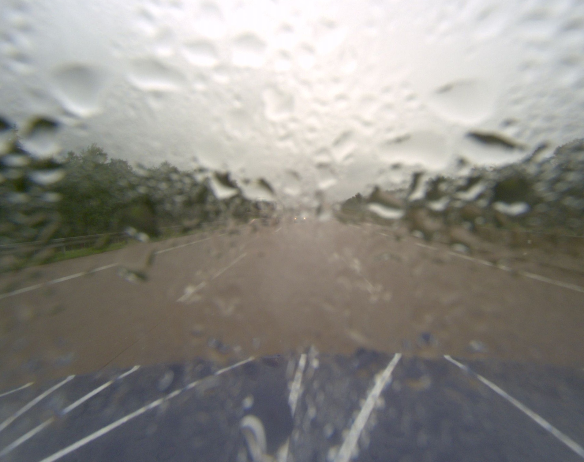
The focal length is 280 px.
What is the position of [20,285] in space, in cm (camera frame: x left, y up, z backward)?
(688, -137, -751)

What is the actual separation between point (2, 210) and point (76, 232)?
5.80 meters

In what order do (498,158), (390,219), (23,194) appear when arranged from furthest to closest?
(498,158)
(23,194)
(390,219)

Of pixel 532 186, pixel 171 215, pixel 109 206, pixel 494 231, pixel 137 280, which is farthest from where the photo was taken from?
pixel 532 186

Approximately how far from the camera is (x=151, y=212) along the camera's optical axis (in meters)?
45.8

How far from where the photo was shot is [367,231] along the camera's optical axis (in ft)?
68.5

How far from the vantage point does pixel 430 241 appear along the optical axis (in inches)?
507

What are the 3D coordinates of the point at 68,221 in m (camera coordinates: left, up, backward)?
(22.76, 0.98, -29.50)

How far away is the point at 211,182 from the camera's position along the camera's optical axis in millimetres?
73984

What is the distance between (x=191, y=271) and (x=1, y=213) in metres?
28.7

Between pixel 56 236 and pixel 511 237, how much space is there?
122 feet

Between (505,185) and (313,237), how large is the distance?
215ft

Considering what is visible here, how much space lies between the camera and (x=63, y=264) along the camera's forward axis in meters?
10.8

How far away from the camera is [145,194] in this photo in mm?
44785

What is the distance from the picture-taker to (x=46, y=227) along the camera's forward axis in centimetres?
2801

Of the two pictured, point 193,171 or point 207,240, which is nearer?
point 207,240

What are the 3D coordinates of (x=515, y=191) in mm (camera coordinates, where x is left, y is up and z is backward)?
(-49799, 8762, -59295)

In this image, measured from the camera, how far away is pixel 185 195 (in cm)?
5878

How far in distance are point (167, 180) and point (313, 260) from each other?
4930 cm

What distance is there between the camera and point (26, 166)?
31899 mm

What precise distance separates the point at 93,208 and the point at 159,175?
67.9 ft

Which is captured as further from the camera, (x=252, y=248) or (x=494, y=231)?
(x=252, y=248)
